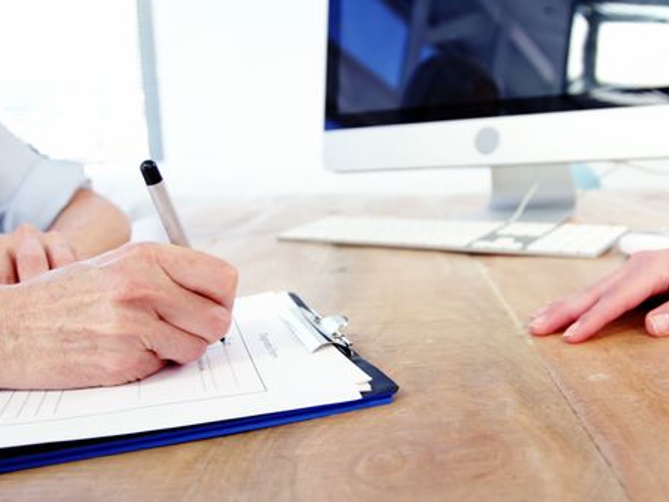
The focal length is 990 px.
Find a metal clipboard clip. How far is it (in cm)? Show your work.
Position in the image: (321, 328)
Edges: (287, 293), (356, 354)
Size in the image = √((356 − 287)² + (354 − 293)²) = 92 px
Actual size ≈ 6.8 cm
Distance = focal length × actual size / size in the image = 990 × 6.8 / 92 = 73.2 cm
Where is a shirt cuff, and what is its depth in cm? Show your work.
Position in the image: (43, 193)
Edges: (0, 230), (79, 164)
Size in the image = √((79 − 0)² + (230 − 164)²) = 103 px
Actual size ≈ 11.8 cm
Distance = focal length × actual size / size in the image = 990 × 11.8 / 103 = 113.4 cm
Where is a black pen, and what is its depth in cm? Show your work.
Position in the image: (164, 205)
Edges: (144, 161), (223, 342)
Size in the image = √((223 − 144)² + (342 − 161)²) = 197 px
Actual size ≈ 14.4 cm
Distance = focal length × actual size / size in the image = 990 × 14.4 / 197 = 72.4 cm
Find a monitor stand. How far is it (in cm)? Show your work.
Position in the image: (538, 190)
Edges: (491, 195), (574, 190)
Size in the image = √((574 − 491)² + (195 − 190)²) = 83 px
Actual size ≈ 11.0 cm
Distance = focal length × actual size / size in the image = 990 × 11.0 / 83 = 131.2 cm
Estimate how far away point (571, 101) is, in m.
1.16
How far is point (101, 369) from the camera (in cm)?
66.0
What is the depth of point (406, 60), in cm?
125.9
